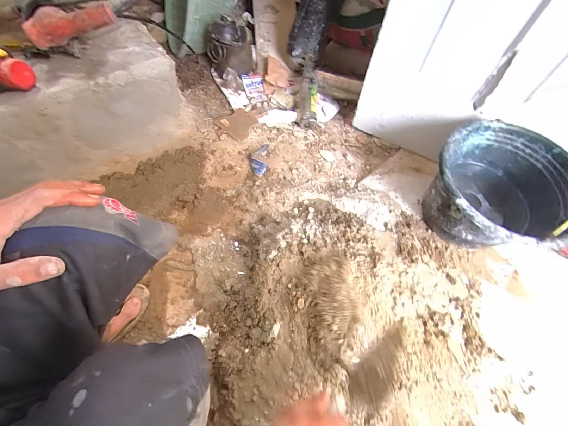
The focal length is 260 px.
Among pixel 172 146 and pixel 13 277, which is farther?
pixel 172 146

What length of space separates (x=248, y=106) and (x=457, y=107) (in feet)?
2.098

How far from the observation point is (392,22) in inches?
22.25

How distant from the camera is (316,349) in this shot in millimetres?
490

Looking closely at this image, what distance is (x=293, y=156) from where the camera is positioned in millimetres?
808

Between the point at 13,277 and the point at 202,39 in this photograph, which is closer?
the point at 13,277

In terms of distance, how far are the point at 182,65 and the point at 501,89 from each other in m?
1.103

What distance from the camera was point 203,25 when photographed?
928 mm

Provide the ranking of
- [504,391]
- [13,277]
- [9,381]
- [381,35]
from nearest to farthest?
[13,277]
[9,381]
[504,391]
[381,35]

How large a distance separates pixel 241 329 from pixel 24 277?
1.252 feet

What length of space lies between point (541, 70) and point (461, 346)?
22.66 inches

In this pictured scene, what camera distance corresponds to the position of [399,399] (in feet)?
1.671

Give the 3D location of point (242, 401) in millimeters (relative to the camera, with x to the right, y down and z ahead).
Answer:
(-78, 352, 481)

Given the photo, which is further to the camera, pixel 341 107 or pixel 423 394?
pixel 341 107

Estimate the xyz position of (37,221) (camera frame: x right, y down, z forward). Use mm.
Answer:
(-246, 9, 257)

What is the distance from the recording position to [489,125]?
58.4 centimetres

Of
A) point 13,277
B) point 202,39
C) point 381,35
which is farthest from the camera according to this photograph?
point 202,39

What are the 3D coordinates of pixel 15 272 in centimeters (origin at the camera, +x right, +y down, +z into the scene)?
(-24.0, 5.3, 23.1)

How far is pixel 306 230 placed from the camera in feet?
2.120

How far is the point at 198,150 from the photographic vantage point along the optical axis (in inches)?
32.45

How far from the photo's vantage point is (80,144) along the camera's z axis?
662 mm

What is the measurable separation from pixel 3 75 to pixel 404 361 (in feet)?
3.197

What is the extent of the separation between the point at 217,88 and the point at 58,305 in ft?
3.015
